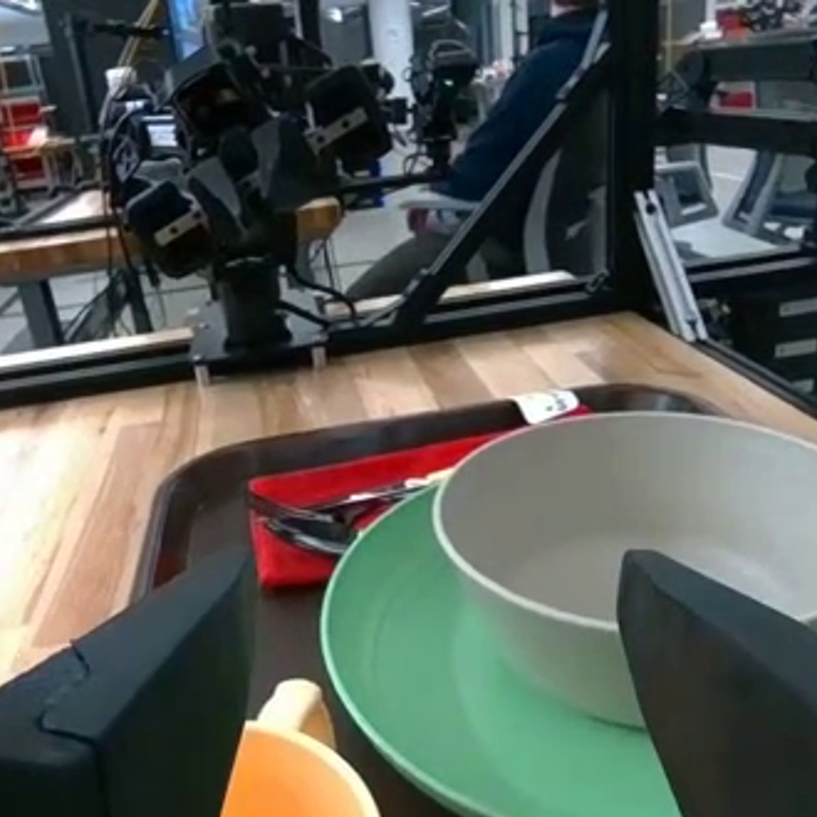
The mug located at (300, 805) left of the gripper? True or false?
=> True.
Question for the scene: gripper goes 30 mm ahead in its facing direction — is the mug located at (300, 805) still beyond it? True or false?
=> True.
